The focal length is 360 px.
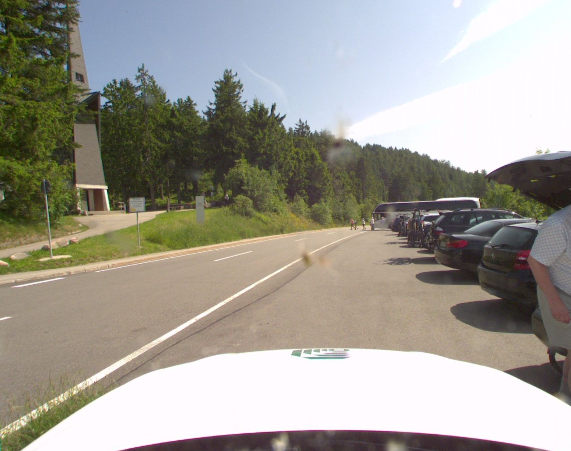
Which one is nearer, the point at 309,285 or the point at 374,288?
the point at 374,288

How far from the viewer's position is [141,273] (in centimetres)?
1156

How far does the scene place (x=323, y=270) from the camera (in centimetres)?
1006

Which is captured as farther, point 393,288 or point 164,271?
point 164,271

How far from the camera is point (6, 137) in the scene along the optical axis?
20.3m

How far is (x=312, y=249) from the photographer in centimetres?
1707

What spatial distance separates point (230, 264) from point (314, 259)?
299 centimetres

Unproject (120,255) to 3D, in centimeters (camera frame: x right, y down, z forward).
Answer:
(-805, 143, 1846)

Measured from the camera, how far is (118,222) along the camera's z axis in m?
30.8

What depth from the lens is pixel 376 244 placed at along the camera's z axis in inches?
730

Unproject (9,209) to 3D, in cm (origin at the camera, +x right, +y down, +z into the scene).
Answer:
(-1633, -100, 2280)

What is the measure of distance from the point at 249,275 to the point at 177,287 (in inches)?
76.0

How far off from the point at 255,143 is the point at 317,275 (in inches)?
1735

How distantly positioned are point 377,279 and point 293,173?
63980 millimetres

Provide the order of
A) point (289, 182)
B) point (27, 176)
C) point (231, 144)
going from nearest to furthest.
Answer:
point (27, 176) → point (231, 144) → point (289, 182)

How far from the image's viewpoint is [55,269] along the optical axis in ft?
48.3

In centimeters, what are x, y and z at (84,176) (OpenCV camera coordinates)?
(-2110, -522, 3982)

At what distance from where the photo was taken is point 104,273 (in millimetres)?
12391

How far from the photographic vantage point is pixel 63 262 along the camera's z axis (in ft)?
50.8

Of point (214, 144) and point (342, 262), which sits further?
point (214, 144)

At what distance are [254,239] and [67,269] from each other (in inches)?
643

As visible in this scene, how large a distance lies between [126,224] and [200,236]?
7025mm

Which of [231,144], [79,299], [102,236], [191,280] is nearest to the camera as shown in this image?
[79,299]
